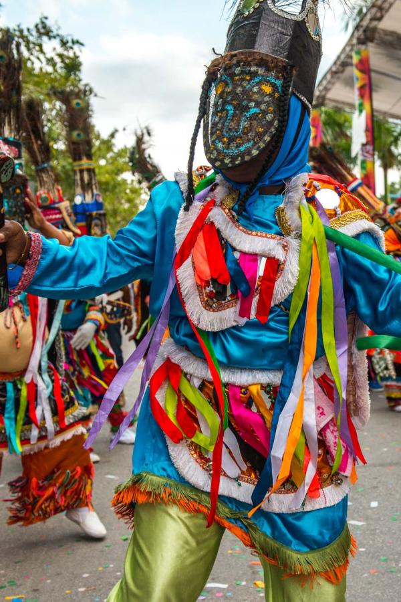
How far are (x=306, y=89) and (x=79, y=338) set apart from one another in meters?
3.22

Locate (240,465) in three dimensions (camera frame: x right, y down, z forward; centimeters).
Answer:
(12, 49, 216)

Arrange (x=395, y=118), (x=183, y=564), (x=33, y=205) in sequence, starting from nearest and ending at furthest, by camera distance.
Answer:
(x=183, y=564) < (x=33, y=205) < (x=395, y=118)

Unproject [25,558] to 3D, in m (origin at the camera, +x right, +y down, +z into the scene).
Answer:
(-0.94, 1.38, 3.87)

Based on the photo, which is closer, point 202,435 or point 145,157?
point 202,435

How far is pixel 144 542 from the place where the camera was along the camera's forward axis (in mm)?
2053

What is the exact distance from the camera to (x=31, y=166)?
22.2ft

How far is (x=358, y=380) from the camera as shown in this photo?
231 cm

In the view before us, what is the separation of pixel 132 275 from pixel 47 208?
345 centimetres

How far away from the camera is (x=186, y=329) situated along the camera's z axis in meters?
2.22

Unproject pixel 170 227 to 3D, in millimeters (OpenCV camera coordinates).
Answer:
(-95, -231, 2248)

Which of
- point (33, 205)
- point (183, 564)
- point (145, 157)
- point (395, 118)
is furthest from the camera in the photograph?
point (395, 118)

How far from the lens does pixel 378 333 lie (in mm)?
2227

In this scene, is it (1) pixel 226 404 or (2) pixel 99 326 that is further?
(2) pixel 99 326

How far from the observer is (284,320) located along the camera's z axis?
2.14 meters

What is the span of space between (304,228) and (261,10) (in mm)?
700

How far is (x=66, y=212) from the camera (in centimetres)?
548

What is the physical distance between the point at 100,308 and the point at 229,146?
342 cm

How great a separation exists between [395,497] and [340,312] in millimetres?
2862

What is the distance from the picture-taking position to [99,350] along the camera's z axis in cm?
586

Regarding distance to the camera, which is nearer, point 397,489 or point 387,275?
point 387,275

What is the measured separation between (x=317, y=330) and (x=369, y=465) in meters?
3.54

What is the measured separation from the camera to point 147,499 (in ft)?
6.90
